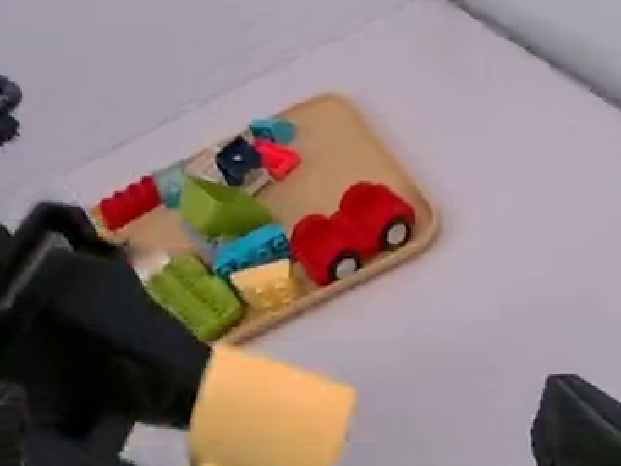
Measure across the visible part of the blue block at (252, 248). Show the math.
Real size ≈ 6.3 cm
Edges: (211, 260), (286, 239)
Size in the image = √((286 − 211)² + (260 − 239)²) = 78 px
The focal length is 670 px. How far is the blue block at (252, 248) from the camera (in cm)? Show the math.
Distance = focal length × real size / size in the image = 670 × 6.3 / 78 = 54.1 cm
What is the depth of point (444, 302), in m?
0.46
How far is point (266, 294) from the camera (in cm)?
49.7
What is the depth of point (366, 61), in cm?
76.1
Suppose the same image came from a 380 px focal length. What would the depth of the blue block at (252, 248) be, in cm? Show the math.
Distance = focal length × real size / size in the image = 380 × 6.3 / 78 = 30.7 cm
